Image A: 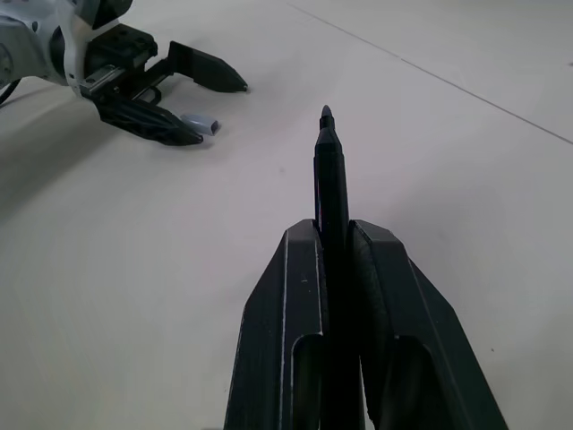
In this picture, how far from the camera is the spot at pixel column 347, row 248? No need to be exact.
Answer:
86 millimeters.
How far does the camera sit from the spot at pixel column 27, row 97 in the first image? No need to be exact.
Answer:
340 millimeters.
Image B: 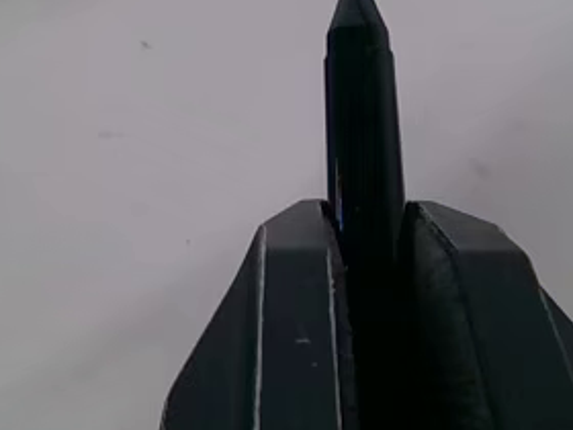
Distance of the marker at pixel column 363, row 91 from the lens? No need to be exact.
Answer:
99 millimeters.
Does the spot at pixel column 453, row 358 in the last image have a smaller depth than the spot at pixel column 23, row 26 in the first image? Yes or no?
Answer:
Yes.
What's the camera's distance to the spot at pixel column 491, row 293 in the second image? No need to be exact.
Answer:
71 millimeters.
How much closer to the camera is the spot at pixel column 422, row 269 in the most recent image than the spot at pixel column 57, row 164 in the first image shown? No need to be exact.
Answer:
196 millimeters.
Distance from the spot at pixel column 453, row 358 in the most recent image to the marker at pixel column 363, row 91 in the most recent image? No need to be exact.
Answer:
40 millimeters.
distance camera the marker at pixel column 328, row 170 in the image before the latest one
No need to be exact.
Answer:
97 millimeters.
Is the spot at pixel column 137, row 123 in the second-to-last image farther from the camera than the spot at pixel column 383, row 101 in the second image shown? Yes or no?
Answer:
Yes.
